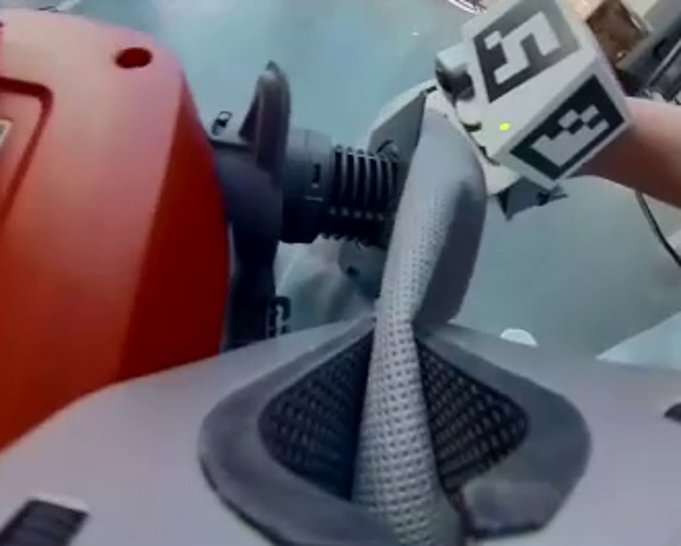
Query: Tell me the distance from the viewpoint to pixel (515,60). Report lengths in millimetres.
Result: 113 mm.
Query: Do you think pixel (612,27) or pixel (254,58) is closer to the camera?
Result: Pixel (254,58).
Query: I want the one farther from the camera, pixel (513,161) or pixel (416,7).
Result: Pixel (416,7).
